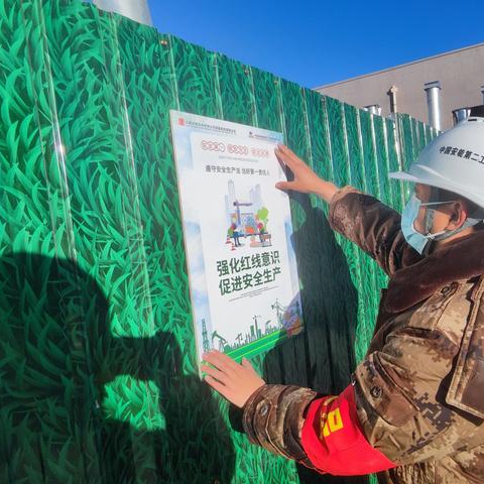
Of the face mask at (428,224) and the red badge on jacket, which sits deeper in the scene?
Answer: The face mask.
